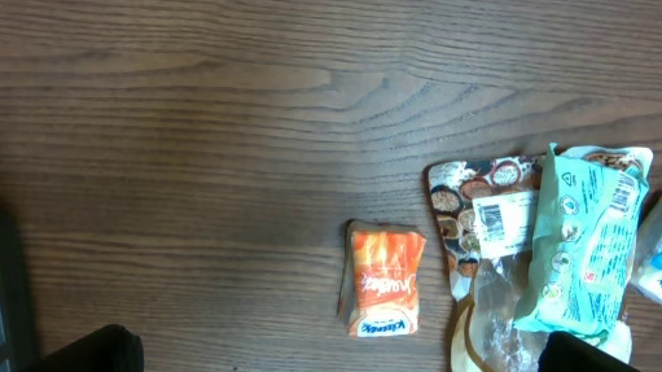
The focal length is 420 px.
1. Work out how far left or right the orange packet at pixel x=380, y=288 is from the claw. A rough figure will do. Tell me briefly.
Maybe 1 inch to the right.
2. How should I move, left or right, to get my gripper in line with the teal snack bag at pixel x=592, y=187? Tell me briefly.
My answer: right.
3. Does the TCP fall short of the teal snack bag at pixel x=592, y=187 after 13 inches along its heading? Answer yes or no.
no
4. How far forward, along the gripper's axis, is the orange packet at pixel x=380, y=288 from the tips of the jaws? A rough figure will do. Tell me briefly.
6 inches along the approach axis.
